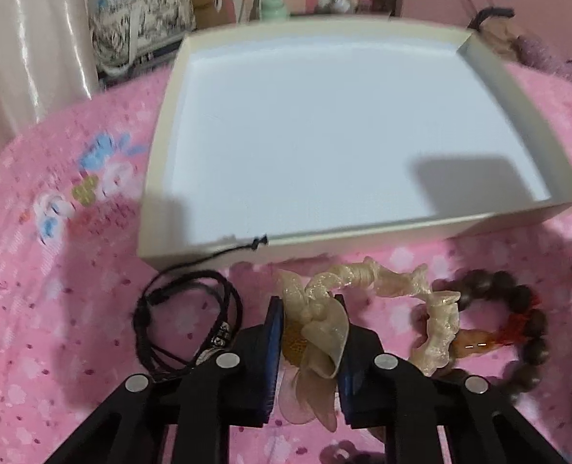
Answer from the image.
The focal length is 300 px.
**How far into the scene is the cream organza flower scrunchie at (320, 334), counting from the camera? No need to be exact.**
4 in

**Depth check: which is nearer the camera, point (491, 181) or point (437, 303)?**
point (437, 303)

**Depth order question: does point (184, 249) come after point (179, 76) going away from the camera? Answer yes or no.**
no

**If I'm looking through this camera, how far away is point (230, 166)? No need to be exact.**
8 in

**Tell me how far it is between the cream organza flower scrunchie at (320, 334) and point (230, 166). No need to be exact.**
6 in

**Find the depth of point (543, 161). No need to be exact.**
7 in

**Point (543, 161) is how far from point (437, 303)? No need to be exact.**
8 in

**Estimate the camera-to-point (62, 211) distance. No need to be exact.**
8 in

